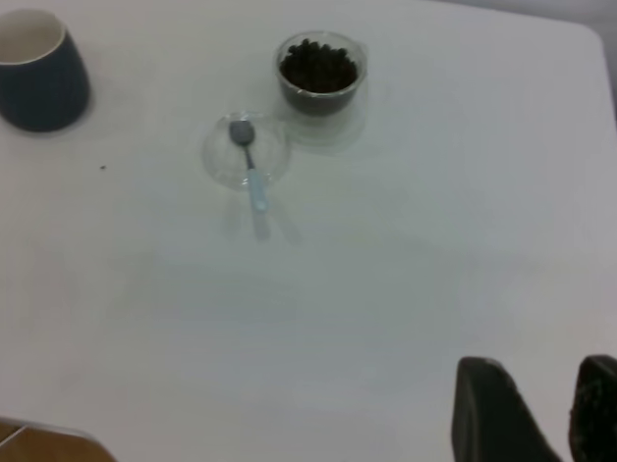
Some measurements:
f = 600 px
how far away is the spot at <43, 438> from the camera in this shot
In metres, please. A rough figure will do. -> 0.44 metres.
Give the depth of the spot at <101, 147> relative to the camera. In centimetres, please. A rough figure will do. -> 59 centimetres.
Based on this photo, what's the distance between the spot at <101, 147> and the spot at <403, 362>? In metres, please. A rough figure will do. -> 0.35 metres.
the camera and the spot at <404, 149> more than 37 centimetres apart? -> Yes.
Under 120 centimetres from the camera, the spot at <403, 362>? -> Yes.
